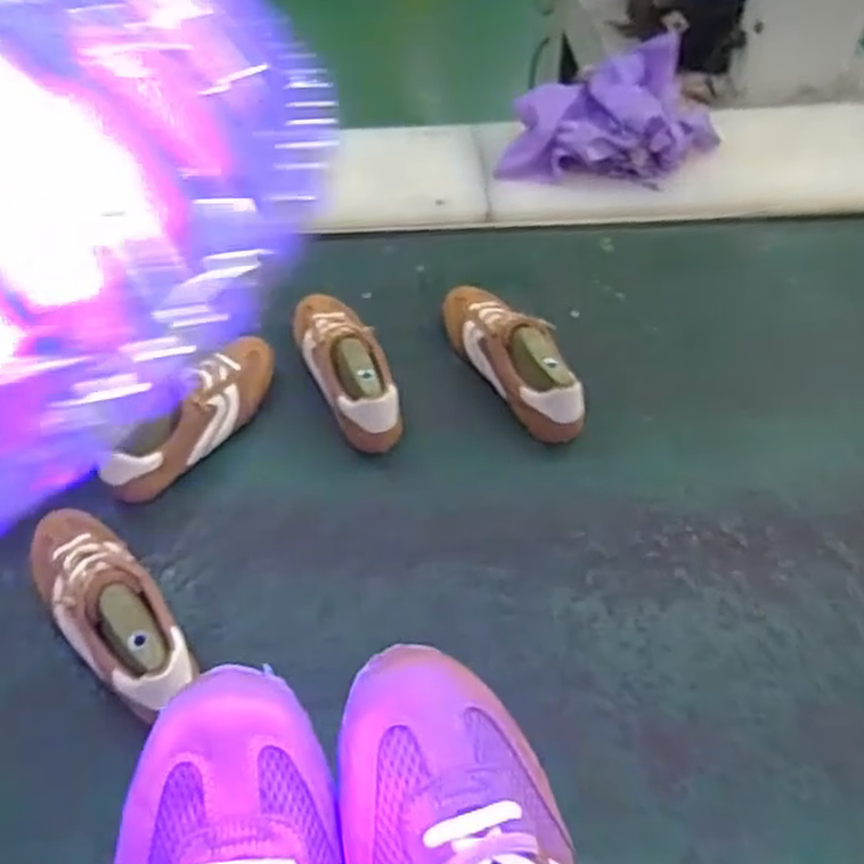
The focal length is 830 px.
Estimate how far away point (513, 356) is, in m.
0.91
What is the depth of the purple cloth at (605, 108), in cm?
116.7
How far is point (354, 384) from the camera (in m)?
0.92
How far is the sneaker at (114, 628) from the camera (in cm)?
75.0
